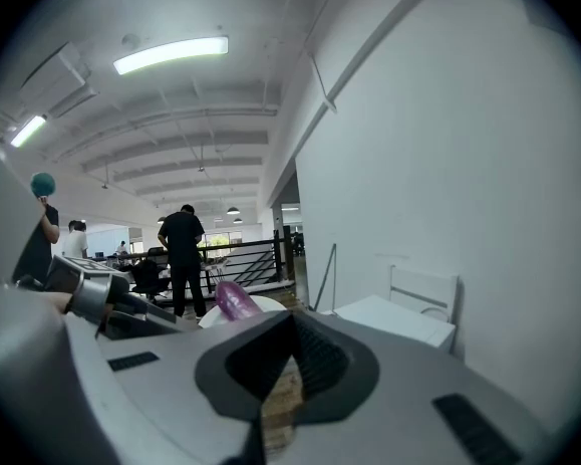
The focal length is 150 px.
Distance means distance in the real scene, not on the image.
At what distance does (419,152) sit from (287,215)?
429.7cm

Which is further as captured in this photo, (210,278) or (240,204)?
(240,204)

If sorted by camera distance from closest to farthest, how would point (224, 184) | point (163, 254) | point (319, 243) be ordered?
point (319, 243) → point (163, 254) → point (224, 184)

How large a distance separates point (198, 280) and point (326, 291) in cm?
156.9

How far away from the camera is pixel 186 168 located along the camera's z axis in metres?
3.81

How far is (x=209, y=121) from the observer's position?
2.43 metres

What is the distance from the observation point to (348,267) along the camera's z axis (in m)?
1.03

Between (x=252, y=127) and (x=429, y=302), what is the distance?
387.4 cm

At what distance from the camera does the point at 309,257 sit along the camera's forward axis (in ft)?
5.66

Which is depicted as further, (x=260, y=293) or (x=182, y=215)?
(x=260, y=293)

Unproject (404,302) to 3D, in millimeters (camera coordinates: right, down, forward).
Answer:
(537, 332, 573)

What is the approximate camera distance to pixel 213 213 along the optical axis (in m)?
5.18

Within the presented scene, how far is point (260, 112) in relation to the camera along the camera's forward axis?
2.24 meters

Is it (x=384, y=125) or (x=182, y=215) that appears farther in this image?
(x=182, y=215)

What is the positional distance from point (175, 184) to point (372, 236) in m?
6.01

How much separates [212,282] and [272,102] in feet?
10.96

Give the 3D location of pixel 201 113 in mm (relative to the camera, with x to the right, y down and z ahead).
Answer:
(-1467, -1931, 1911)

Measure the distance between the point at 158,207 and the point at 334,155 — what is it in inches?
258.65

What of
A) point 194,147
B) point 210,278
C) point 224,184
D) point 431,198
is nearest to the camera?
point 431,198

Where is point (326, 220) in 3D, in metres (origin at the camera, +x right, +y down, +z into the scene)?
(0.314, -0.105, 1.297)

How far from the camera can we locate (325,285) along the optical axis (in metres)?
1.38

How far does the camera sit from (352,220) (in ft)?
3.17

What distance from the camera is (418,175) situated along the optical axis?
50.1cm
